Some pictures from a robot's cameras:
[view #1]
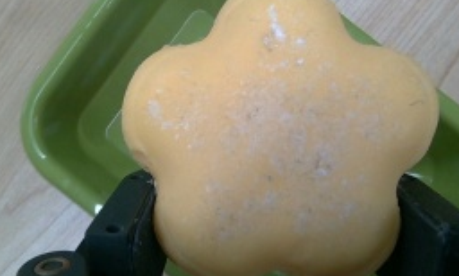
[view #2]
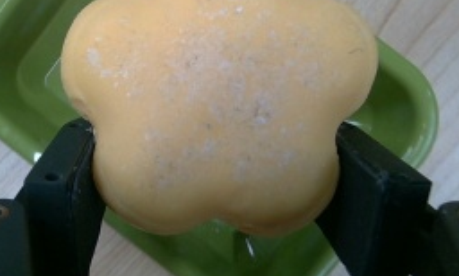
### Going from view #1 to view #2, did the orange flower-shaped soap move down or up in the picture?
up

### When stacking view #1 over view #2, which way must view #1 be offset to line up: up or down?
up

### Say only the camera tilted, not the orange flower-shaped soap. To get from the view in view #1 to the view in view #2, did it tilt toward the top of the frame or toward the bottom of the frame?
toward the bottom of the frame

